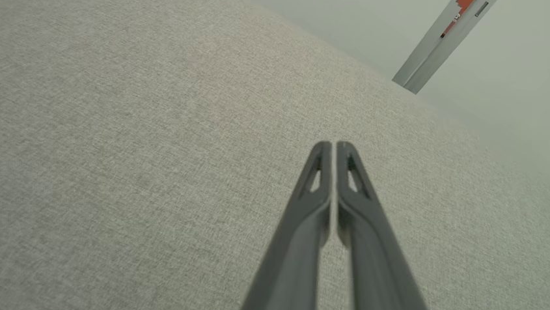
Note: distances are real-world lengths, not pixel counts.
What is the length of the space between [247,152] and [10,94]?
145 millimetres

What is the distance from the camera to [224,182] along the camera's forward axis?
0.699 feet

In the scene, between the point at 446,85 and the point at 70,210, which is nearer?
the point at 70,210

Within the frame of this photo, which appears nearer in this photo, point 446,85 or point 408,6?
point 408,6

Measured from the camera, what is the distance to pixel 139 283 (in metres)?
0.167

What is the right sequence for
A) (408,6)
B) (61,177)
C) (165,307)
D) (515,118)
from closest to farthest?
(165,307) → (61,177) → (408,6) → (515,118)

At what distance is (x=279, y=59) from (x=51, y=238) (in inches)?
9.67

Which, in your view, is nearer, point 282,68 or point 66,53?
point 66,53

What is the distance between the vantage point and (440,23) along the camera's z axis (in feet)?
2.078

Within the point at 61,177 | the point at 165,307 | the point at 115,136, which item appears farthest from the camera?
the point at 115,136

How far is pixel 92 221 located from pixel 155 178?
3.9 cm

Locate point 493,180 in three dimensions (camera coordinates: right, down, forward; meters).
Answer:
(0.253, 0.031, 0.337)

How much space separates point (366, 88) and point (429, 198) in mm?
156

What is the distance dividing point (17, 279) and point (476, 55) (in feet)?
2.635

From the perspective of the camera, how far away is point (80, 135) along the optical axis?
0.203 meters

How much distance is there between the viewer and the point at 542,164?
0.760 m

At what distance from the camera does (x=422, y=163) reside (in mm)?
302

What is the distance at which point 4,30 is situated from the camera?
241 mm

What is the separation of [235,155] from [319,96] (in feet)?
0.415

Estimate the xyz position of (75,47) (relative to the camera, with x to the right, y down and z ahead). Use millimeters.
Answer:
(-146, -80, 249)

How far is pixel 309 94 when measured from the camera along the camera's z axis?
30.9cm

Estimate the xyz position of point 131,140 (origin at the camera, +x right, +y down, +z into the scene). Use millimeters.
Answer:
(-88, -10, 212)

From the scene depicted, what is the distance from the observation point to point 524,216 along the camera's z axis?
0.310m
